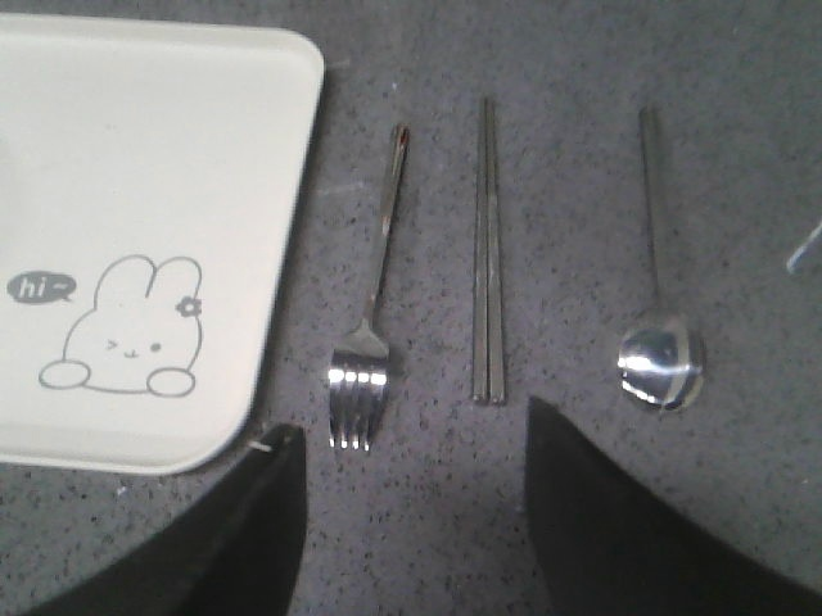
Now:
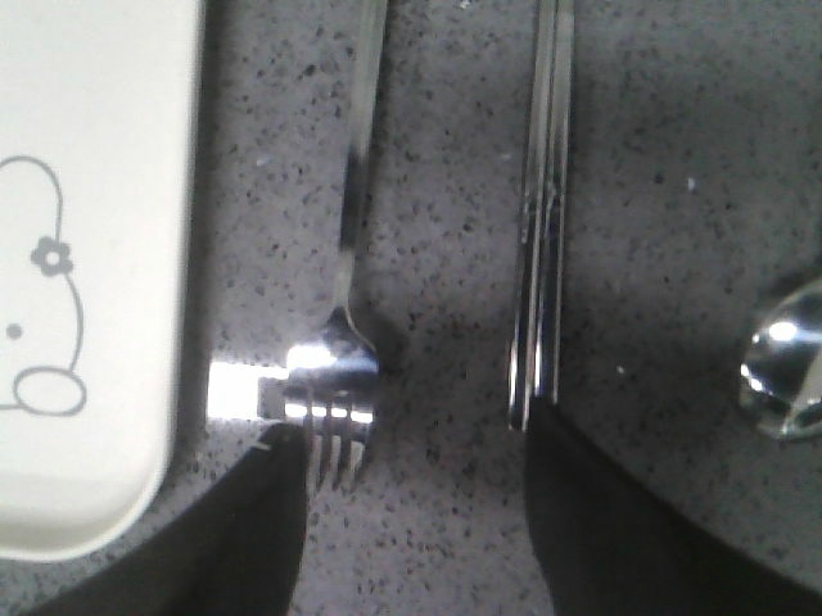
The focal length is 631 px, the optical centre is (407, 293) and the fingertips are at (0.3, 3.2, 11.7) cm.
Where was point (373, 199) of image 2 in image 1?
[387, 280]
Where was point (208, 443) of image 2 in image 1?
[271, 417]
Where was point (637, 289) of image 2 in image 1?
[549, 326]
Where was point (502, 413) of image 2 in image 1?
[470, 398]
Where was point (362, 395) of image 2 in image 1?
[379, 366]
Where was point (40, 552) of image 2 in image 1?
[137, 468]
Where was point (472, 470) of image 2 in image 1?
[451, 434]
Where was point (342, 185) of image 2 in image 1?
[367, 272]
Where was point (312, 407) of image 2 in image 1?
[347, 373]
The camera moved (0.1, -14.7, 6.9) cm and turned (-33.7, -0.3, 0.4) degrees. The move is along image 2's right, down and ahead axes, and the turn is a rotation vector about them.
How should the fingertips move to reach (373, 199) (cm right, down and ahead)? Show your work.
Same point in image 1: (387, 280)
Lens distortion: small
With the camera's turn undone = (387, 280) rotated by (33.7, 0.3, -0.4) degrees = (385, -147)
Disparity in y = -147 − 199 = -346 px
Pixels from centre = -147 − 293 = -440 px
Depth = (focal length × move down − pixels from centre × move ahead) ÷ disparity = (631 × (-14.7) − (-440) × 6.9) ÷ (-346) = (-9275.7 − (-3036)) ÷ (-346) = -6239.7 ÷ (-346) = 18.0 cm
Right of the camera = (x − centre x) × depth ÷ focal length = (373 − 407) × 18.0 ÷ 631 = -1.0 cm
Down from the camera = (y − centre y) × depth ÷ focal length = (199 − 293) × 18.0 ÷ 631 = -2.7 cm
From the fingertips = (right, down, depth) − fingertips = (-1.0, -2.7, 18.0) − (0.3, 3.2, 11.7) = (-1.3, -5.9, 6.3) cm
Would the fingertips close on that exact spot? no
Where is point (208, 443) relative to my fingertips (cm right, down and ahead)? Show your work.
Same point in image 1: (271, 417)
Lens distortion: small
With the camera's turn undone = (271, 417) rotated by (33.7, 0.3, -0.4) degrees = (266, 32)
Disparity in y = 32 − 443 = -411 px
Pixels from centre = 32 − 293 = -261 px
Depth = (focal length × move down − pixels from centre × move ahead) ÷ disparity = (631 × (-14.7) − (-261) × 6.9) ÷ (-411) = (-9275.7 − (-1800.9)) ÷ (-411) = -7474.8 ÷ (-411) = 18.2 cm
Right of the camera = (x − centre x) × depth ÷ focal length = (208 − 407) × 18.2 ÷ 631 = -5.7 cm
Down from the camera = (y − centre y) × depth ÷ focal length = (443 − 293) × 18.2 ÷ 631 = 4.3 cm
From the fingertips = (right, down, depth) − fingertips = (-5.7, 4.3, 18.2) − (0.3, 3.2, 11.7) = (-6.0, 1.1, 6.5) cm
Would the fingertips close on that exact spot? no
